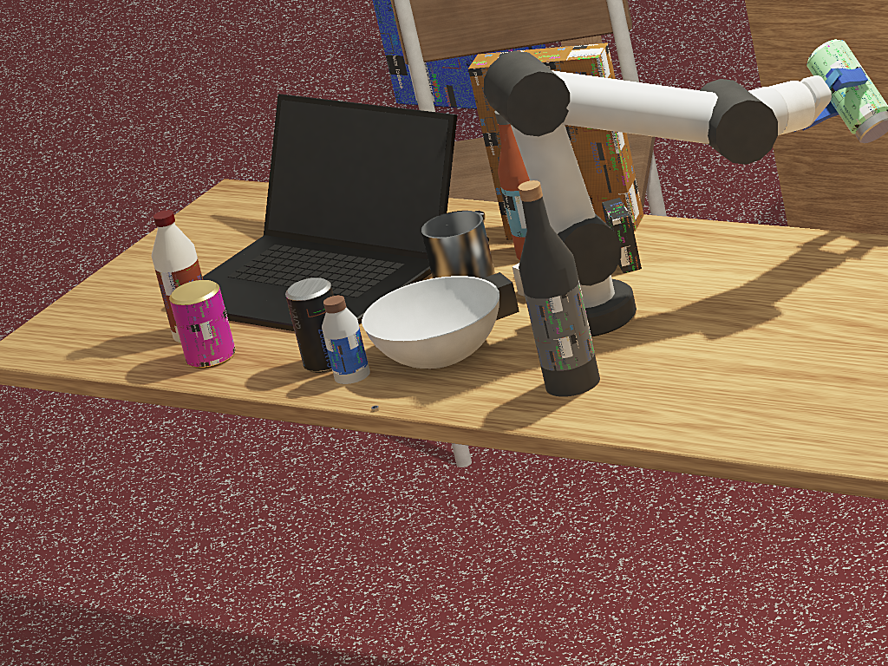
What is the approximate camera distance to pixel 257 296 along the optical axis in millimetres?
5885

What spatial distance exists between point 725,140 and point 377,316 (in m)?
0.575

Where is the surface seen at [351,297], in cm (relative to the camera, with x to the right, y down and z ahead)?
(-13.5, -5.1, 580.8)

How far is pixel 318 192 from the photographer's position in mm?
6016

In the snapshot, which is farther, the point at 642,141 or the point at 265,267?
the point at 642,141

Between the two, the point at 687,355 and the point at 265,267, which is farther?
the point at 265,267

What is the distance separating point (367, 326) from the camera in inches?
219.72

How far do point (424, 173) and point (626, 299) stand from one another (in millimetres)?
474

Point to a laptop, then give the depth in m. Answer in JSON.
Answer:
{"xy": [342, 206], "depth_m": 5.985}

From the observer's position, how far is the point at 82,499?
734.3 centimetres

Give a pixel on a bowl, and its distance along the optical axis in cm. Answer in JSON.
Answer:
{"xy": [434, 321], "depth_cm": 565.2}

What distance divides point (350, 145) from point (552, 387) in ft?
2.420

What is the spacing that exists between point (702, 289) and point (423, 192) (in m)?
0.503

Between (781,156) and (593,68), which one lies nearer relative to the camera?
(593,68)

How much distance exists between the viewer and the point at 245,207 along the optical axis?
623.2 cm

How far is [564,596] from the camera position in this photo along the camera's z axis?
21.750ft

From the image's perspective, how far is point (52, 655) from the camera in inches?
268.61

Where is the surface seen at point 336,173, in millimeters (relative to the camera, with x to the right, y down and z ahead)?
(-162, -242, 5992)

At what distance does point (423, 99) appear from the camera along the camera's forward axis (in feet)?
23.737
